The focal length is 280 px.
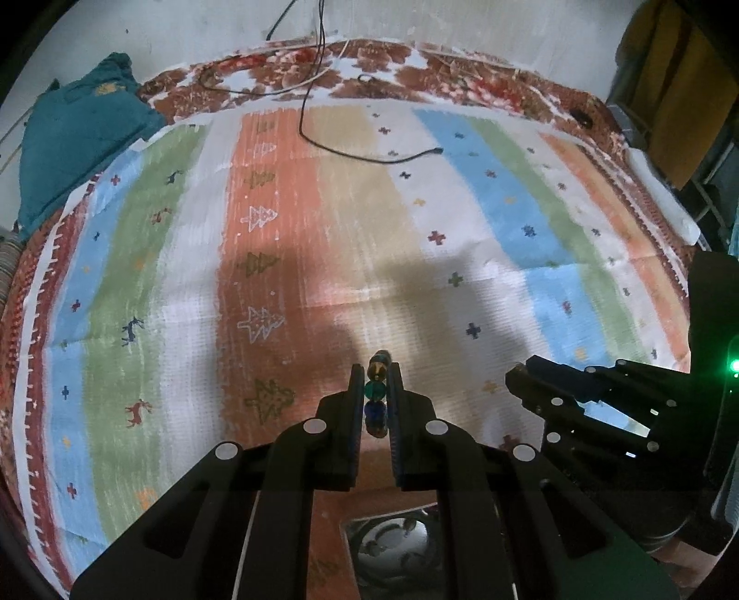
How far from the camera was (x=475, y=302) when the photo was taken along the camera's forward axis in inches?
10.81

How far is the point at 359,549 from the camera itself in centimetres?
15.7

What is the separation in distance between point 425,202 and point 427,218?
27mm

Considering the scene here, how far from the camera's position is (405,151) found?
0.381 metres

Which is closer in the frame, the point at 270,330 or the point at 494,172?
the point at 270,330

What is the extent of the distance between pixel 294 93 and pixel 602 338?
26.77 inches

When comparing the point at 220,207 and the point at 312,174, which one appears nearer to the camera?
the point at 220,207

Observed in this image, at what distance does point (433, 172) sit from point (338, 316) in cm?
25.3

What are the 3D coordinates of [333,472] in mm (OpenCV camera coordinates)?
(-10, 43, 64)

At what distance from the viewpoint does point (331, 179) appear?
13.07 inches

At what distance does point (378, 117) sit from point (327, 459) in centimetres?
51.3

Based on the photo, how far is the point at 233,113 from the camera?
0.393 m

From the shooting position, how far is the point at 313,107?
1.379ft

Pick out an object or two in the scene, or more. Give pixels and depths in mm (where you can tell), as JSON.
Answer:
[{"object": "black cable", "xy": [370, 159]}, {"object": "box", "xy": [393, 545], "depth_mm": 163}, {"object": "bracelet", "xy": [375, 393]}, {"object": "teal cloth", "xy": [83, 139]}]

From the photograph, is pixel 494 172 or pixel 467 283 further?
pixel 494 172

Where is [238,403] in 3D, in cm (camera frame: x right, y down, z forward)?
(-11.0, 8.0, 20.1)

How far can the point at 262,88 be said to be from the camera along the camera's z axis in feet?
1.452

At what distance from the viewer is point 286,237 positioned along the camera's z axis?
0.930 ft
